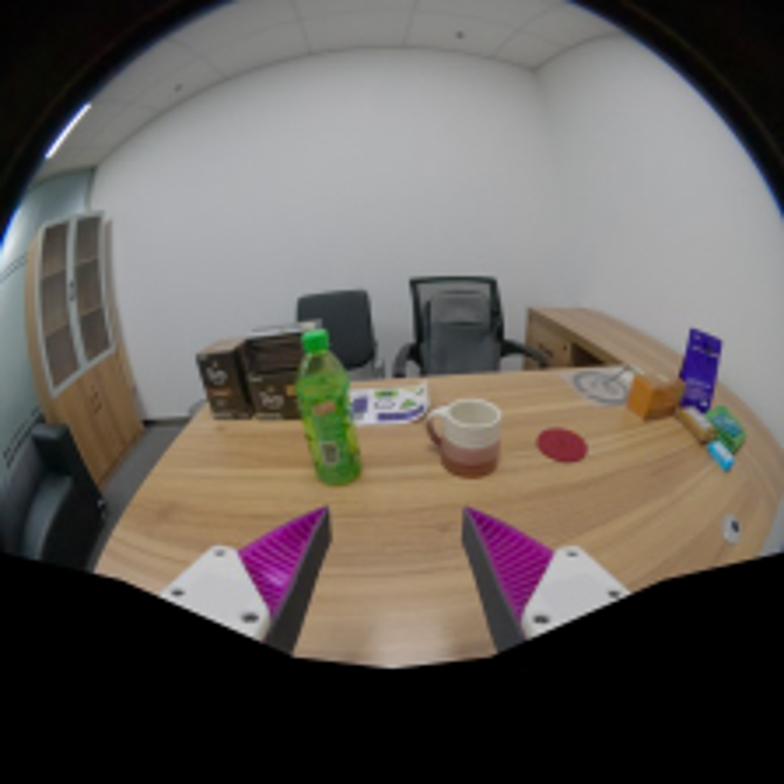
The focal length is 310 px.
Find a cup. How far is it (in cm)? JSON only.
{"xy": [470, 446], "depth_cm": 37.2}
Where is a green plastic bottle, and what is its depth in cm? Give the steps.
Position in the image: (323, 383)
Endpoints: (303, 411), (348, 404)
Size in pixels = √((348 − 303)² + (411 − 404)²) = 46 px
Actual size ≈ 5.4 cm
Distance = focal length × actual size ÷ size in pixels = 310 × 5.4 ÷ 46 = 36.4 cm
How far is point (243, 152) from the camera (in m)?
1.227
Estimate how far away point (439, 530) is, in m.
0.319
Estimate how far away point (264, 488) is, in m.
0.390
